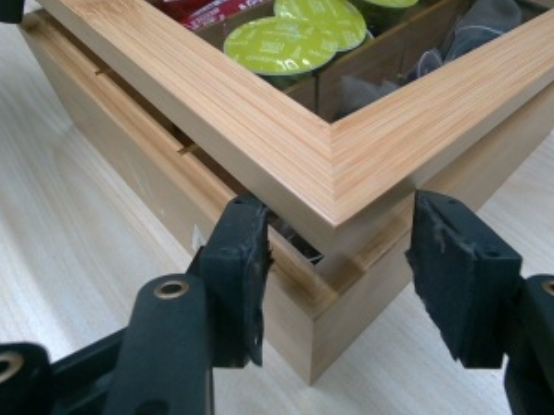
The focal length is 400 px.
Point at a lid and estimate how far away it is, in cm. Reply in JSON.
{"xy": [277, 44], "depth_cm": 18.2}
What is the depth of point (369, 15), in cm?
23.0
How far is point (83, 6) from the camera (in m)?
0.14
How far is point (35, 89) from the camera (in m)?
0.29
